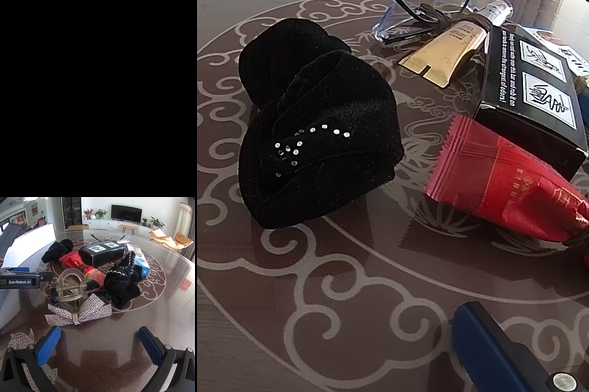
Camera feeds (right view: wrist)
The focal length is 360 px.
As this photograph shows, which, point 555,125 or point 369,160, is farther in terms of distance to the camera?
point 555,125

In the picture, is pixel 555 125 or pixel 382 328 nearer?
pixel 382 328

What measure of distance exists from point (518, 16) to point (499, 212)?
0.981 feet

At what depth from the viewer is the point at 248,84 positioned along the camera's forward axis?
0.503 feet

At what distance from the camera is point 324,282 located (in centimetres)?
12.0

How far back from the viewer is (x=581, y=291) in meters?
0.141

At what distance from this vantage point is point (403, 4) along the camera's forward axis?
0.766 feet

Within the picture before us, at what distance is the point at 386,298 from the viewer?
12.1cm

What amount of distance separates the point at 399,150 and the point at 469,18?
0.602 ft

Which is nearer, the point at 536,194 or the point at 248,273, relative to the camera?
the point at 248,273

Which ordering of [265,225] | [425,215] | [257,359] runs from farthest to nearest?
[425,215] > [265,225] > [257,359]

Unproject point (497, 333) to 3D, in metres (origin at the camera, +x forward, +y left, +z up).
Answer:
(0.095, -0.032, -0.039)

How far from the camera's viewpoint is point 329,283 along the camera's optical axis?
120 millimetres

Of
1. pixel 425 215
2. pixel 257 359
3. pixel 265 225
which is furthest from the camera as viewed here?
pixel 425 215

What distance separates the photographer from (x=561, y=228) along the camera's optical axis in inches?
5.54

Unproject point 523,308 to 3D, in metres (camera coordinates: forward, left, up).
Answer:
(0.130, -0.054, -0.042)

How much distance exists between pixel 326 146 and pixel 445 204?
0.053 metres

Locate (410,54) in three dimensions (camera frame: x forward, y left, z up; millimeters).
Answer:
(224, -15, 93)

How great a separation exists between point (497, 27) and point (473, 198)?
143 mm

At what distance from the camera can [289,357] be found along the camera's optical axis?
101mm

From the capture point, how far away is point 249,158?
0.385 ft

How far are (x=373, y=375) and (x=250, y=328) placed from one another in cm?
4.3

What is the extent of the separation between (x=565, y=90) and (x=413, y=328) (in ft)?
0.504
